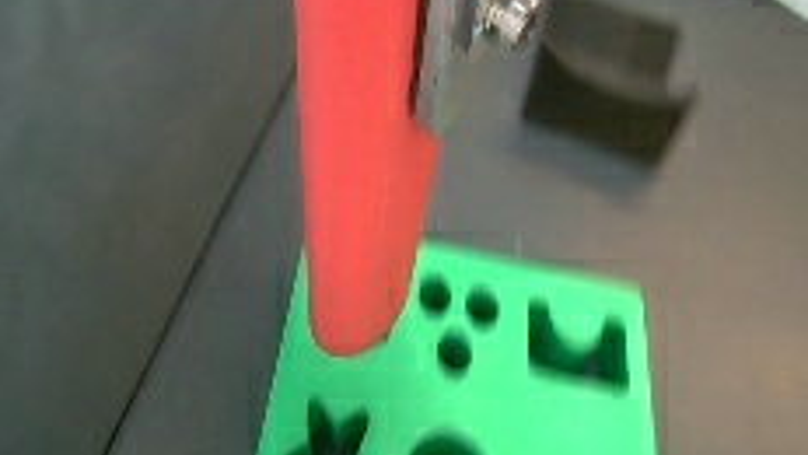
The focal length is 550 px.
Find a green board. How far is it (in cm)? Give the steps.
Position in the image: (522, 386)
Endpoints: (267, 419), (652, 419)
Size in the image = 652 - 267 = 385 px
Real size ≈ 23.1 cm
Distance = focal length * real size / size in the image = 550 * 23.1 / 385 = 33.0 cm
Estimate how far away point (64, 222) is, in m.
0.37
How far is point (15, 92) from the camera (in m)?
0.35
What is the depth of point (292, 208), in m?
0.46
